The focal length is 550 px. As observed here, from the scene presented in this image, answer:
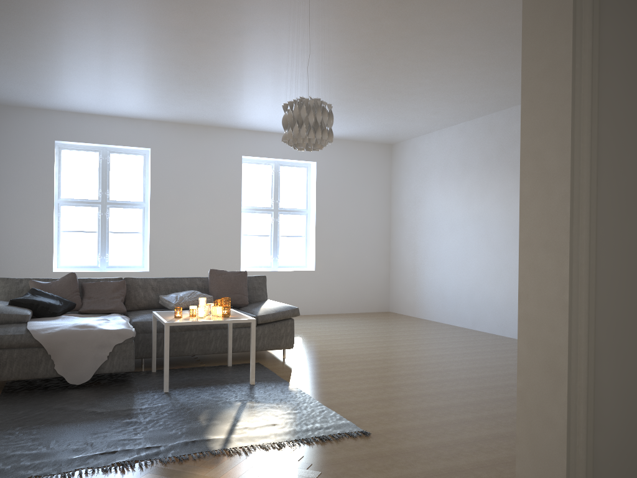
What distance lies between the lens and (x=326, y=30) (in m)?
4.39

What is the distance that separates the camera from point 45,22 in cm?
431

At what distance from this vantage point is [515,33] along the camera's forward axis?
442 cm

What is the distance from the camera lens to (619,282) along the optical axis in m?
1.21

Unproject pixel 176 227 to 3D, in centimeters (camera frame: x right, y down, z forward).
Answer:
(-201, -29, 782)

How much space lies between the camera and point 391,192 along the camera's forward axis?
9.22 meters

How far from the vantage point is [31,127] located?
7.08 m

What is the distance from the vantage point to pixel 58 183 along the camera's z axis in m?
7.38

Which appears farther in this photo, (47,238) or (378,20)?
(47,238)

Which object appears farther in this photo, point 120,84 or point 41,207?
point 41,207

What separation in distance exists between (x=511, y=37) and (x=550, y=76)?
370 centimetres

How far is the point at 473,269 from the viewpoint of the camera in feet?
23.9

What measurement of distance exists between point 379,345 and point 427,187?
10.3ft

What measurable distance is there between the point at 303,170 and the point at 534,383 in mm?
7818

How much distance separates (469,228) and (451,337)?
1.57 meters

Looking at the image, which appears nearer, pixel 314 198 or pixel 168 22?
pixel 168 22

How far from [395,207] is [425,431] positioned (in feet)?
20.2

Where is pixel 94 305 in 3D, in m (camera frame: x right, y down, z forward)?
(-2.05, 0.53, 5.03)

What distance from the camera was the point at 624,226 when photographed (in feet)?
3.98

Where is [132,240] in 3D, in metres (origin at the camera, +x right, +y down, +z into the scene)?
(-2.64, -0.10, 7.82)

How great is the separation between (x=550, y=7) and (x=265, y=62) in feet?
14.1

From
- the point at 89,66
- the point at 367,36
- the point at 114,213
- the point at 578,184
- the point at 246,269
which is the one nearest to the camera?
the point at 578,184

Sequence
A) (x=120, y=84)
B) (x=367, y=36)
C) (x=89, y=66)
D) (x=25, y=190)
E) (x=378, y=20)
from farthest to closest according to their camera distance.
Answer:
(x=25, y=190)
(x=120, y=84)
(x=89, y=66)
(x=367, y=36)
(x=378, y=20)
